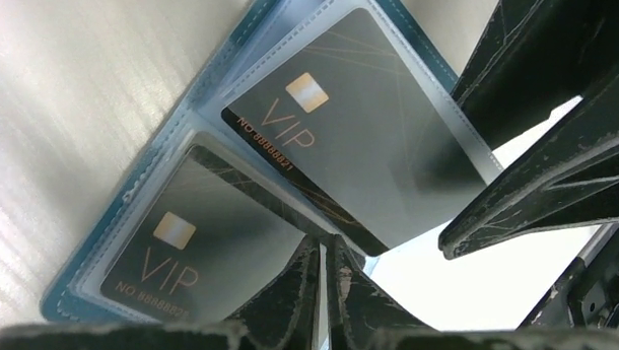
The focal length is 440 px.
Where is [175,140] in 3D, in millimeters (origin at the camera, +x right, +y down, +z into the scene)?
(-42, -11, 139)

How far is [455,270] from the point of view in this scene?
0.218 m

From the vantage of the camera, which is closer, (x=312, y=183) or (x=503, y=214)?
(x=503, y=214)

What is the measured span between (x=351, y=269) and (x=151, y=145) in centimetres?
7.4

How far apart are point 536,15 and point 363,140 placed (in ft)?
0.198

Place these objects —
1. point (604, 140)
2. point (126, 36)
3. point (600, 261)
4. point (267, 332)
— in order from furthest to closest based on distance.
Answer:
point (600, 261), point (126, 36), point (604, 140), point (267, 332)

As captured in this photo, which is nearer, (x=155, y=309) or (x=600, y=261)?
(x=155, y=309)

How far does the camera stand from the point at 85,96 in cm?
12.9

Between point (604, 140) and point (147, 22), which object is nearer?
point (604, 140)

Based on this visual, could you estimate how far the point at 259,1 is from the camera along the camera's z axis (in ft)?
0.497

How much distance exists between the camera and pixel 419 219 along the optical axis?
6.13 inches

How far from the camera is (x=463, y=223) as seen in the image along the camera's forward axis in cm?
12.8

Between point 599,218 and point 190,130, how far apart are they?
133 millimetres

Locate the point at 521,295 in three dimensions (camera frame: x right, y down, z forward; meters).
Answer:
(0.125, 0.071, 0.250)

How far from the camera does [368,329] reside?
0.072 metres

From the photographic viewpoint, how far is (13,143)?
0.121 m

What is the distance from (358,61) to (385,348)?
103mm

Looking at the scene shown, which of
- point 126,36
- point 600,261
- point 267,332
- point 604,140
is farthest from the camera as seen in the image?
point 600,261

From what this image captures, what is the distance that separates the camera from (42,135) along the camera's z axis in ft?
0.408

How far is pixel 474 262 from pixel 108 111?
18.4 cm

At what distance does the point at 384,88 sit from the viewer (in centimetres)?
12.9

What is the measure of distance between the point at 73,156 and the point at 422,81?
10.3 centimetres

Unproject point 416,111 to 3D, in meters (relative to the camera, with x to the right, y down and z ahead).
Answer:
(0.032, -0.019, 0.132)
